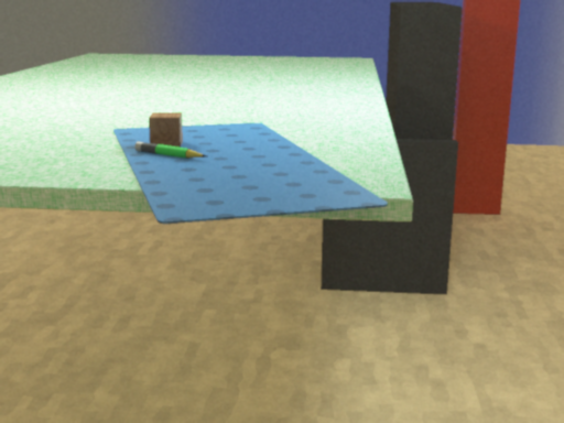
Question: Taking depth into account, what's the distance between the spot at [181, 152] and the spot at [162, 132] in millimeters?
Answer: 84 millimeters

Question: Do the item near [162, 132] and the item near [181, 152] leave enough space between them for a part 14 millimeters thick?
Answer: yes

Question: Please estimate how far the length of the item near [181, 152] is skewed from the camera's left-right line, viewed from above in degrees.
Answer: 31 deg

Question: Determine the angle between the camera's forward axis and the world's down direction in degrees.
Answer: 74 deg

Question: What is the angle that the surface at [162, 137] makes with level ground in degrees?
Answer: 90 deg

